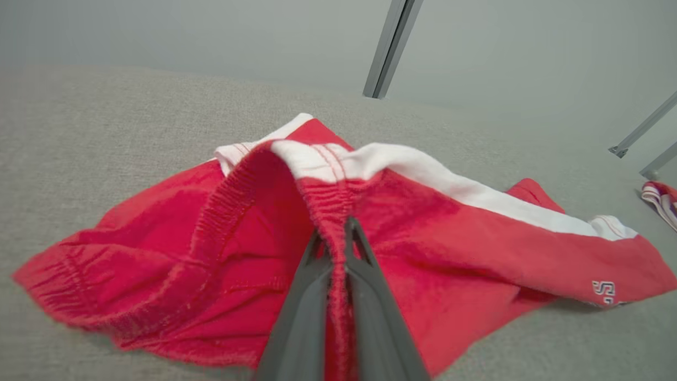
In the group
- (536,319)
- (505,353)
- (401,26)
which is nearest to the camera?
(505,353)

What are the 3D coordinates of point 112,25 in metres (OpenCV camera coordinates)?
(-0.398, -0.292, 0.478)

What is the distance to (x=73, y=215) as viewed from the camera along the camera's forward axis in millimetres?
149

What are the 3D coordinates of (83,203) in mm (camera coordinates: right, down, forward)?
(-149, 7, 156)

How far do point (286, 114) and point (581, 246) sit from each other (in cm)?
28.3

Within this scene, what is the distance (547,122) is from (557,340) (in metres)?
0.904

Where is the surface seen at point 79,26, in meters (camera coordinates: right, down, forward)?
(-0.453, -0.287, 0.468)

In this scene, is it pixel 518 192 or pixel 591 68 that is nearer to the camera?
pixel 518 192

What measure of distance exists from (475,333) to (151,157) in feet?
0.784

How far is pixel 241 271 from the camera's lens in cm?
14.0

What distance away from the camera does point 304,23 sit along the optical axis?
21.31 inches

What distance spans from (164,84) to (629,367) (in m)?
0.455

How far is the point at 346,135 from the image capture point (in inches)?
10.64

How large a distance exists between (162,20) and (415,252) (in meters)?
0.598

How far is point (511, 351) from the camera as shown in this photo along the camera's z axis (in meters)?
0.149

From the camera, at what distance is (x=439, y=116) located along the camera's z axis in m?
0.374

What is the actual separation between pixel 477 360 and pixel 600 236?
173 mm

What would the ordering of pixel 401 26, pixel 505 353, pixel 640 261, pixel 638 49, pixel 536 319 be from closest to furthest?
pixel 505 353
pixel 536 319
pixel 640 261
pixel 401 26
pixel 638 49

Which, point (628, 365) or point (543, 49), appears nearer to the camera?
point (628, 365)

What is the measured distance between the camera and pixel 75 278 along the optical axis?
0.121 metres

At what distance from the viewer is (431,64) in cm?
66.0

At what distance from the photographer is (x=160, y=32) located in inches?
19.75

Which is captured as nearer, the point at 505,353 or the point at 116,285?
the point at 116,285
